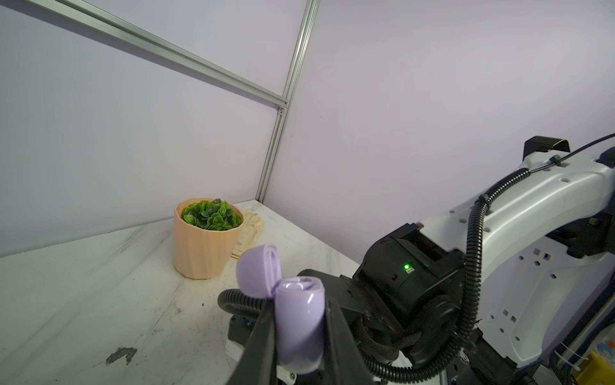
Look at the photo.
deeper object, point (205, 38) vs point (64, 172): point (205, 38)
lens-to-point (177, 115) distance: 535 millimeters
depth reading for point (422, 165): 669 millimeters
